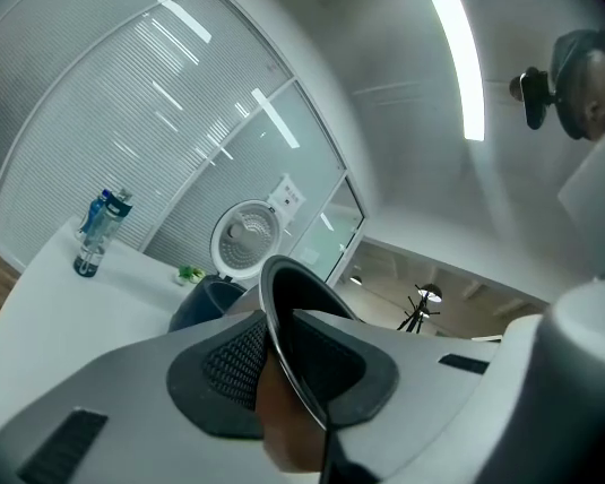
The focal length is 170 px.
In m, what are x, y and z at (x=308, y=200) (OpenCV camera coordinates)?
(0.059, -0.393, 1.610)

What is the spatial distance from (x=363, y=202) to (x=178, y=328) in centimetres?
240.3

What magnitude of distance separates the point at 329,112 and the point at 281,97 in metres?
0.589

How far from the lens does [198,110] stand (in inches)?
29.18

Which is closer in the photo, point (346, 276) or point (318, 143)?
point (318, 143)

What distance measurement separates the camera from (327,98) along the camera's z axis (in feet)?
4.452

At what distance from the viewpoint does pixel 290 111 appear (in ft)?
3.816

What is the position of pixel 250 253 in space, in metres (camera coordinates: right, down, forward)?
(-0.173, 0.042, 0.554)

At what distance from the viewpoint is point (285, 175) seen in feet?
4.413

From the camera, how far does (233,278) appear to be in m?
0.513

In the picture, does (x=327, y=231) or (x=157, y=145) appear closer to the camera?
(x=157, y=145)

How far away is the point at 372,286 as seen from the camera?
5.533 metres

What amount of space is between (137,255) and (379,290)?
19.708 feet

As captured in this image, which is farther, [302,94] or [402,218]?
[402,218]

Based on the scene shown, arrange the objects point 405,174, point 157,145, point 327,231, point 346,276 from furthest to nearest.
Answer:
point 346,276 → point 405,174 → point 327,231 → point 157,145

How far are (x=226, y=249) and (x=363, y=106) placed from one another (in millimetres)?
2238

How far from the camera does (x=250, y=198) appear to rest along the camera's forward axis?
3.955 ft

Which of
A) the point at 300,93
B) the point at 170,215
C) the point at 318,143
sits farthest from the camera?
the point at 318,143

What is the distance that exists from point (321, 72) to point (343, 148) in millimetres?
811

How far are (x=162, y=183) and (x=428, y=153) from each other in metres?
2.736

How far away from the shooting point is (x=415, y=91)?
117.3 cm

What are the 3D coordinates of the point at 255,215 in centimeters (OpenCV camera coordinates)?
(-14.8, -8.3, 51.5)

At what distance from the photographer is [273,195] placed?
1.318 metres
